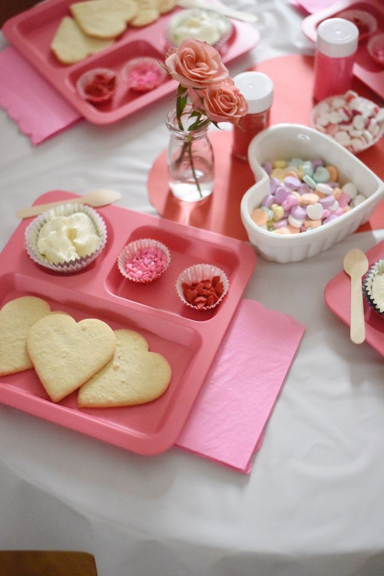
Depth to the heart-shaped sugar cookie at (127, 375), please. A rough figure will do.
Close to 78 cm.
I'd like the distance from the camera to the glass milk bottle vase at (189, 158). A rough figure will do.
Its depth is about 87 cm.
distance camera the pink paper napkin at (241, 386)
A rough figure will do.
It's about 78 cm away.
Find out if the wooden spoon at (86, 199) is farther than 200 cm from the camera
No.
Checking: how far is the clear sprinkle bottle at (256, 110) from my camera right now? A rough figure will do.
It's roughly 86 cm from the lens.
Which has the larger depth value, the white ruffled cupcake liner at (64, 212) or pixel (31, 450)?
The white ruffled cupcake liner at (64, 212) is further away.
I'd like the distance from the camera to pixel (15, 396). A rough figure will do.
Maybe 76 cm.
